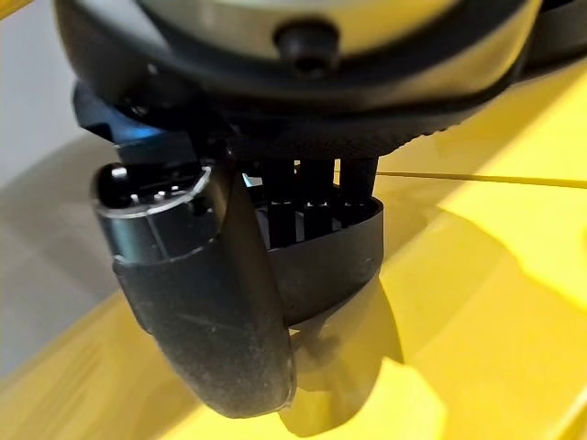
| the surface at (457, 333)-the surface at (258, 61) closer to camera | The surface at (258, 61). |
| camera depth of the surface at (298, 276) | 9.4 centimeters. |
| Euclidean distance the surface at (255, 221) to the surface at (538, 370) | 9.6 centimeters. |
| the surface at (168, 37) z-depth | 4.3 centimeters. |
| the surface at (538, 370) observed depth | 8.3 centimeters. |
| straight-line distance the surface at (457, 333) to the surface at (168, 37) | 12.2 centimeters. |
